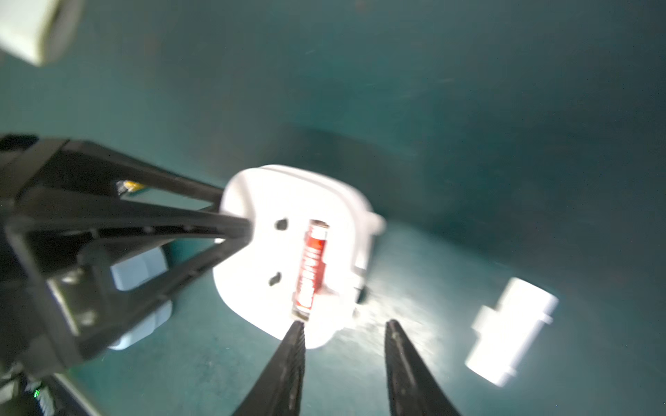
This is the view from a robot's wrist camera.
depth at the surface at (497, 318) (inches) ... 5.1
depth at the surface at (290, 20) (inches) ... 6.5
depth at the surface at (487, 62) (inches) ... 5.0
depth at the surface at (411, 216) (inches) ... 5.7
depth at the surface at (411, 357) (inches) ... 2.8
depth at the surface at (377, 273) (inches) ... 6.0
dist the surface at (377, 273) to the surface at (290, 20) (inches) ... 6.9
